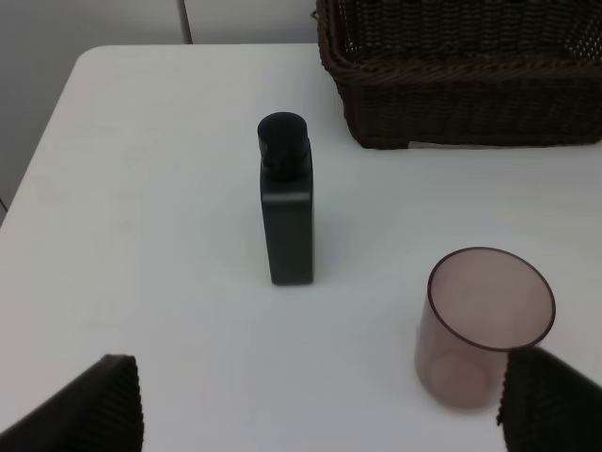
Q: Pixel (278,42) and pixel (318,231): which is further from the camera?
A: pixel (278,42)
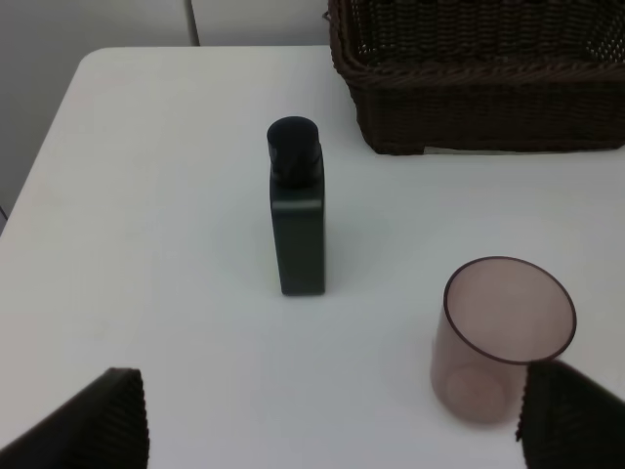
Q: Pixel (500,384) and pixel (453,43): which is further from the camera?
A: pixel (453,43)
